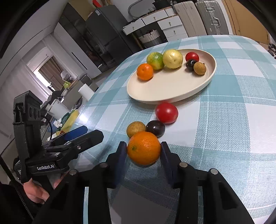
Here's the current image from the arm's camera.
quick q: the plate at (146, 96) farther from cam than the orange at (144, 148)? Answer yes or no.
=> Yes.
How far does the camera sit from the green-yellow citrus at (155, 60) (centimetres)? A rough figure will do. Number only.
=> 23
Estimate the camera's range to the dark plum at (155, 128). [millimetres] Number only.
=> 139
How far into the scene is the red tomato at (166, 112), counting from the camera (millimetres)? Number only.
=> 140
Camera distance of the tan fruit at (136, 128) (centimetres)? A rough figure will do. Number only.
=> 15
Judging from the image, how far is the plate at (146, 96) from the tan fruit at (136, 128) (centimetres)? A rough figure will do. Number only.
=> 9
